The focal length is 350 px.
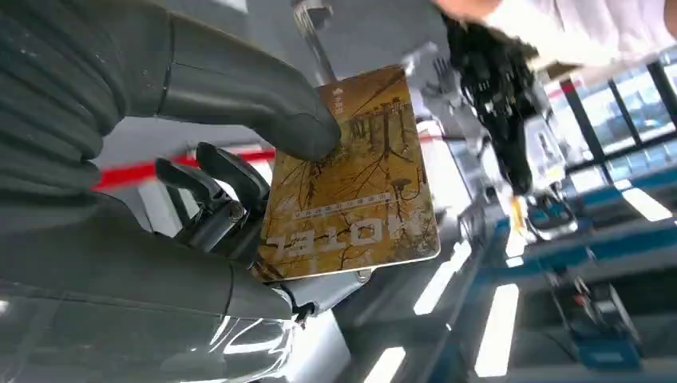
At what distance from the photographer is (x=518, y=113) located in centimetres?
168.6

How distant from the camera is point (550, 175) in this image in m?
1.589
